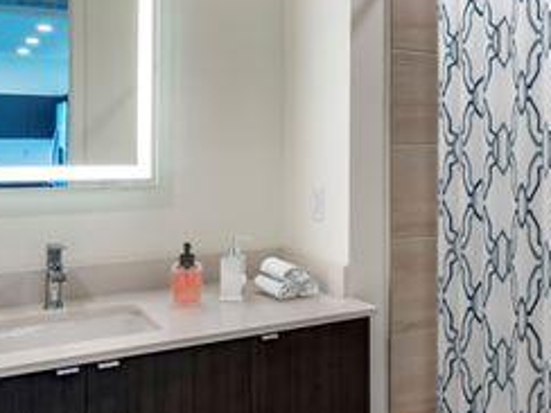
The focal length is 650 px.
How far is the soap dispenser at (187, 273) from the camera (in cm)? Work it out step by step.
Endpoints: (187, 241), (187, 306)
Actual size: about 19.2 cm
Size in pixels = 306 - 241 = 65 px
Distance = focal length * actual size / size in pixels = 650 * 19.2 / 65 = 192.0 cm
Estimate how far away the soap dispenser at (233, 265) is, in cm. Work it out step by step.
Endpoints: (233, 237), (233, 301)
Actual size: about 19.8 cm
Size in pixels = 301 - 237 = 64 px
Distance = focal length * actual size / size in pixels = 650 * 19.8 / 64 = 201.1 cm
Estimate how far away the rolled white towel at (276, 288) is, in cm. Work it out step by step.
Endpoints: (253, 282), (299, 295)
Actual size: about 14.8 cm
Size in pixels = sqrt((299 - 253)^2 + (295 - 282)^2) = 48 px
Distance = focal length * actual size / size in pixels = 650 * 14.8 / 48 = 200.4 cm
